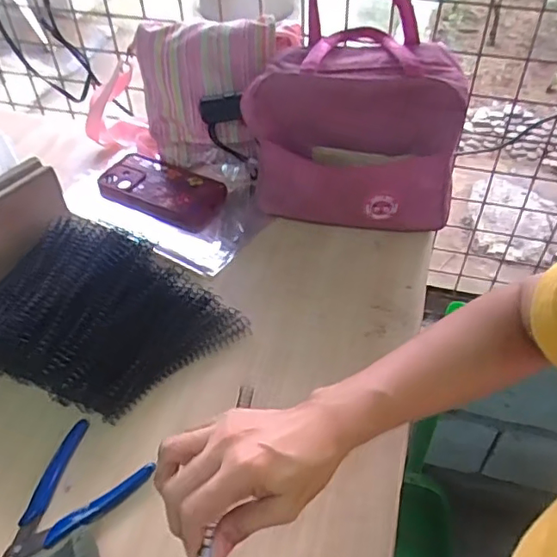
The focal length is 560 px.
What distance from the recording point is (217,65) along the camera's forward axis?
2.398 feet

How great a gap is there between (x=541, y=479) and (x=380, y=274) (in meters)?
0.931

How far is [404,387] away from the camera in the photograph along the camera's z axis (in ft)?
1.355

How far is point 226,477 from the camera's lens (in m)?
0.349

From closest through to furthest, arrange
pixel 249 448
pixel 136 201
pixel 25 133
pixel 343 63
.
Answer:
pixel 249 448 → pixel 343 63 → pixel 136 201 → pixel 25 133

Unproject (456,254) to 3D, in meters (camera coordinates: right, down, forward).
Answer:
(0.320, -0.043, 0.996)

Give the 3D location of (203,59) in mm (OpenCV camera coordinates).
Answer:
(-99, -289, 737)

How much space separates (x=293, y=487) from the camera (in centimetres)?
36.2

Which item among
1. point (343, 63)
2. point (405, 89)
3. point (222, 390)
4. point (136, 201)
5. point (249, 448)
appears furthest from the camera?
point (136, 201)

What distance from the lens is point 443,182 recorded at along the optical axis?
2.252ft

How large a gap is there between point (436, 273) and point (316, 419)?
69.9 centimetres

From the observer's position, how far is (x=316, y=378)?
22.20 inches

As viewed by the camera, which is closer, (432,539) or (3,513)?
(3,513)

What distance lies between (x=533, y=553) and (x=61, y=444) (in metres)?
0.403

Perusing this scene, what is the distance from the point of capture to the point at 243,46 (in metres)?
0.716

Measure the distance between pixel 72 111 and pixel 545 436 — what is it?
3.753ft

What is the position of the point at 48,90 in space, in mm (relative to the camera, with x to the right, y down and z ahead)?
(-391, -320, 955)

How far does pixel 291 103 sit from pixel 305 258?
7.24 inches

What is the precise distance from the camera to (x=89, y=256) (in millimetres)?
599

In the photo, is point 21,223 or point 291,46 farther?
point 291,46

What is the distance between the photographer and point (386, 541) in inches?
17.60

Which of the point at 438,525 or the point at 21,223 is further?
the point at 438,525

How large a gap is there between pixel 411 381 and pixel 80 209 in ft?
1.928
